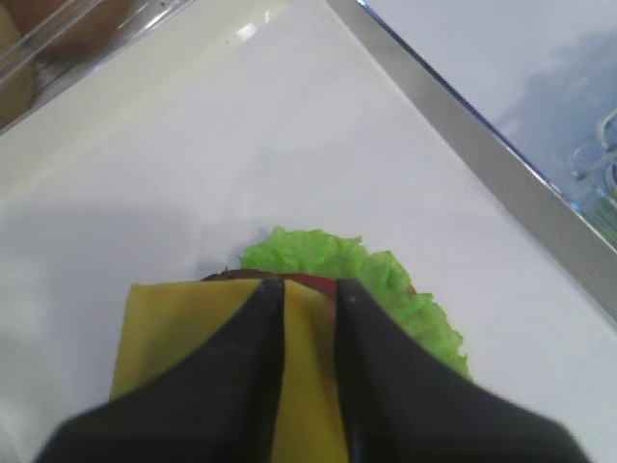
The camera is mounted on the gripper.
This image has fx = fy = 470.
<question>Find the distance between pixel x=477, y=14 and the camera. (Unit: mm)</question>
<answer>234 millimetres</answer>
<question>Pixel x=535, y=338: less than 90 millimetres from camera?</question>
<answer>no</answer>
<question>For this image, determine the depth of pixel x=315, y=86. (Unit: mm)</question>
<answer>231 millimetres</answer>
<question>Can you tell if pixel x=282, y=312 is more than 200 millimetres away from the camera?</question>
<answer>no</answer>
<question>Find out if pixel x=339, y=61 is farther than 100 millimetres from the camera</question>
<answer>yes</answer>
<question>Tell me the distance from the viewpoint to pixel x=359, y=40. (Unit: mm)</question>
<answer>232 millimetres</answer>
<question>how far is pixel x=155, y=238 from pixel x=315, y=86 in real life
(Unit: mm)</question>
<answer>106 millimetres</answer>
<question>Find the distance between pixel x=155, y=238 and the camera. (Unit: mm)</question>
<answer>219 millimetres</answer>
